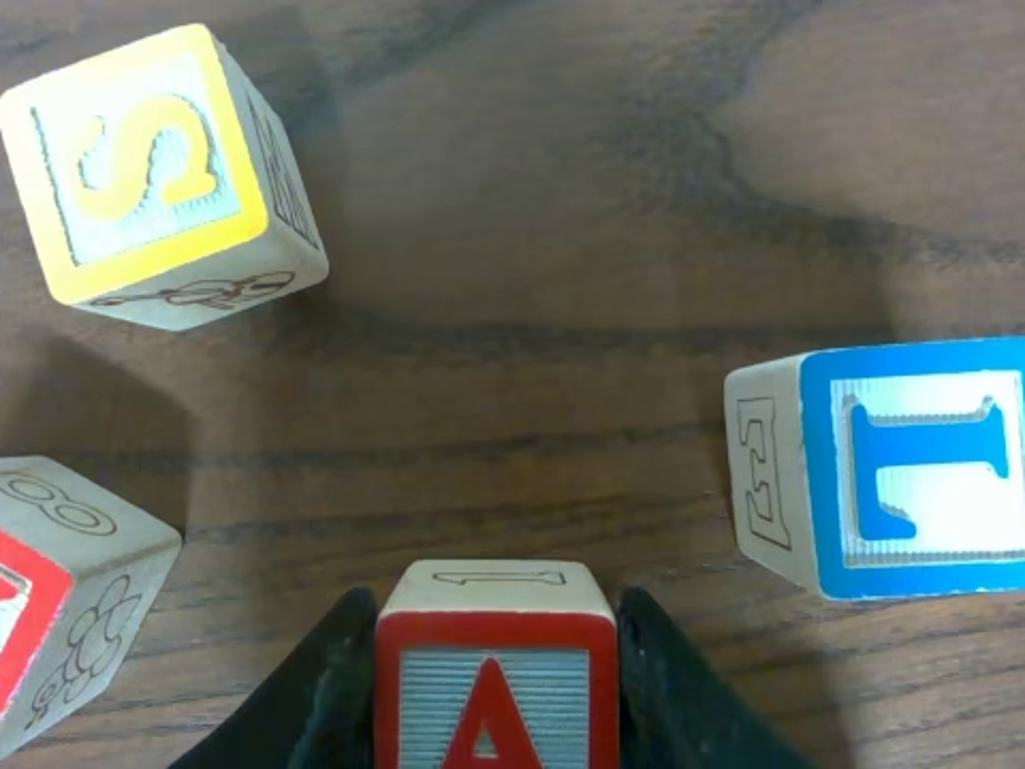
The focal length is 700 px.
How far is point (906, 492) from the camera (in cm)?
8.2
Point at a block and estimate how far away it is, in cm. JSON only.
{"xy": [174, 233], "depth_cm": 8.7}
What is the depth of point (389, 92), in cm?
11.9
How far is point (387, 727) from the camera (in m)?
0.078
